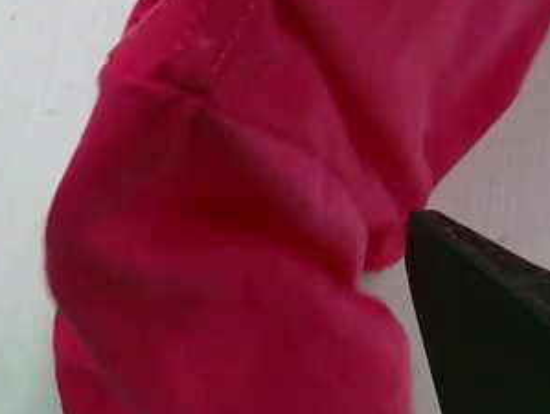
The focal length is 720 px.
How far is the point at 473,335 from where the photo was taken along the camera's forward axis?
0.384ft

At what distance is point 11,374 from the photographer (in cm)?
41.2

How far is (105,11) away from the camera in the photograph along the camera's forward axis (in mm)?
447

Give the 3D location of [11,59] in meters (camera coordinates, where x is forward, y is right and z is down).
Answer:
(0.455, -0.173, -0.097)

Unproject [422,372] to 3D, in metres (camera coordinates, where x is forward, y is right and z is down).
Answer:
(0.366, 0.071, 0.080)

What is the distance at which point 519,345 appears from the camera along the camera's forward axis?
0.10 meters

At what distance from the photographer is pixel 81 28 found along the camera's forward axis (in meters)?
0.45

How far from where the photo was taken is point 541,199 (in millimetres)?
371

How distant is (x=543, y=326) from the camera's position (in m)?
0.09

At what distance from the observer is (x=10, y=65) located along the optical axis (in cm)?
45.5

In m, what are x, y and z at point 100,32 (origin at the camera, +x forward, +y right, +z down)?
(0.445, -0.112, -0.111)

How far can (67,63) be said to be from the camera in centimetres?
44.5
